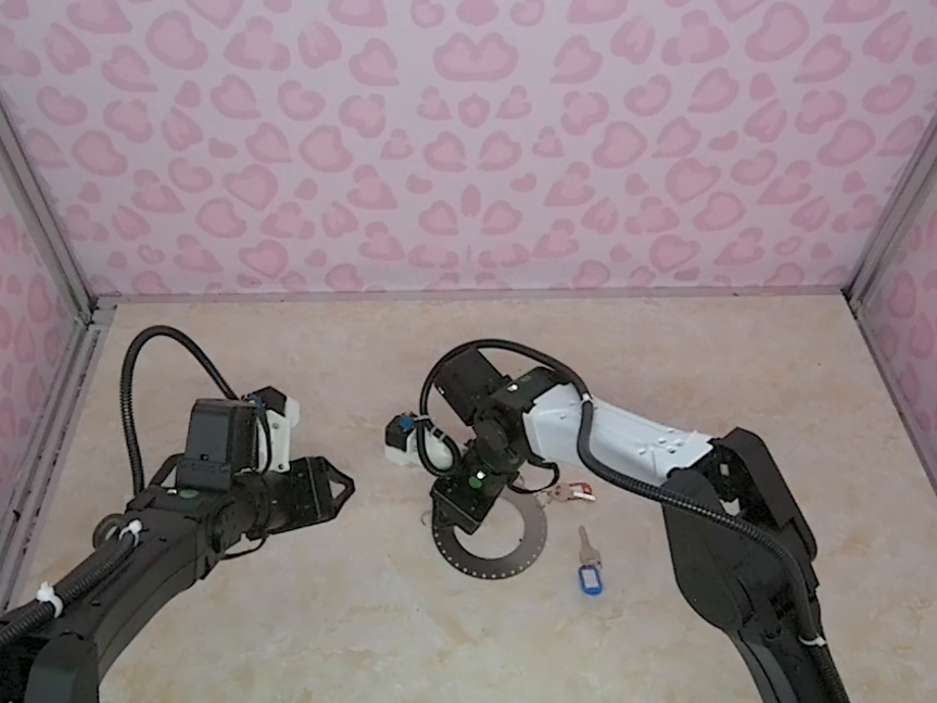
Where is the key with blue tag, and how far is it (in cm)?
(591, 582), 92.6 cm
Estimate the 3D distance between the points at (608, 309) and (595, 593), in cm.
45.9
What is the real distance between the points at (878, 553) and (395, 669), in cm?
58.4
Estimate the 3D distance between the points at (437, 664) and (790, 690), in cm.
38.0
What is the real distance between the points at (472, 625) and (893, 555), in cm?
50.2
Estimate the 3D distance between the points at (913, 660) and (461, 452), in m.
0.538
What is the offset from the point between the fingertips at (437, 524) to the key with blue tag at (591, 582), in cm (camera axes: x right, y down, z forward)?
17.5, 5.7, -5.1
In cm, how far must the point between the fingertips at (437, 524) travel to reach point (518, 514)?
10.3
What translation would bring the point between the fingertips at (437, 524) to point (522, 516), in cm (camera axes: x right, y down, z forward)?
10.5, -0.6, 1.7
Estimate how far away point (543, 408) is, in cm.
73.7
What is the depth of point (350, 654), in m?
0.891
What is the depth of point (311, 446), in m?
1.059
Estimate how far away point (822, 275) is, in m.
1.246
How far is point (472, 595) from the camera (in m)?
0.931
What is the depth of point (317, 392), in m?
1.117
